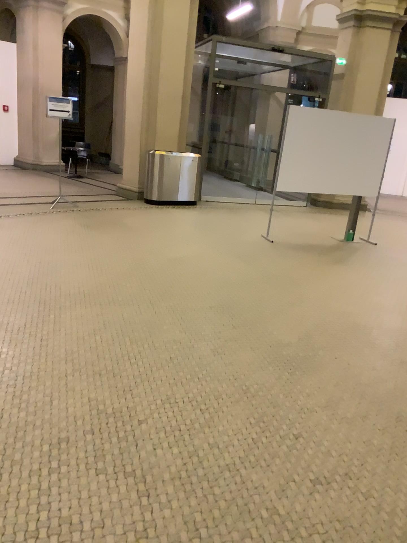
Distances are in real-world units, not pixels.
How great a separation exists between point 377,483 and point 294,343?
4.67 ft

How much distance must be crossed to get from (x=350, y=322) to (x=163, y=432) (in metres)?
2.29

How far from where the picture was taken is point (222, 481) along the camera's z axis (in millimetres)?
1979

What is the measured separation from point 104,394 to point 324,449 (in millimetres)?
1216

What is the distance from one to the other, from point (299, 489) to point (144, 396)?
98 centimetres

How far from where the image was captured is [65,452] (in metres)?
2.05

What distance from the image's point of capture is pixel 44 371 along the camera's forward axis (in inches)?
106

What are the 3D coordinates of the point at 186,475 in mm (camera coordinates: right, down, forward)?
(-72, 934, 1995)

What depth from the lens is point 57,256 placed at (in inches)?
189

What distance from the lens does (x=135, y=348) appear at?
3.09 metres

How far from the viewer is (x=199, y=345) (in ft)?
10.6

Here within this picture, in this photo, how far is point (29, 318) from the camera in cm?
334

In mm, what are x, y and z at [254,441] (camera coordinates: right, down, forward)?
(262, 891, 2271)

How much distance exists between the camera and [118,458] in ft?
6.73

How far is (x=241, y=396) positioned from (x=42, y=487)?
1213 millimetres

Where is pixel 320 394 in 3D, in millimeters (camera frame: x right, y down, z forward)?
(725, 796, 2764)

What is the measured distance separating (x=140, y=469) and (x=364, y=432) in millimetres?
1235

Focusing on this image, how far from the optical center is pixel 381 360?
329cm
